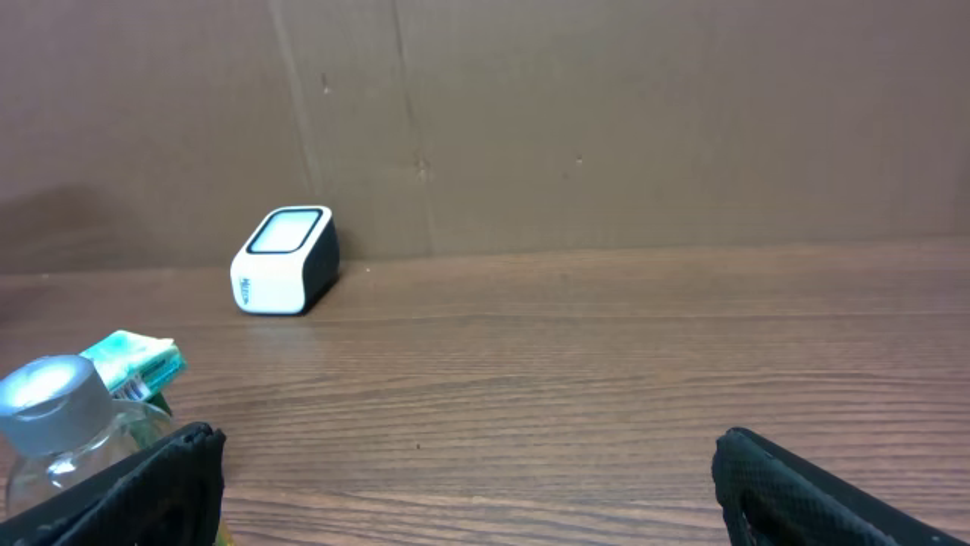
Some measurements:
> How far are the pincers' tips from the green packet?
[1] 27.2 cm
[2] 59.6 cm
1
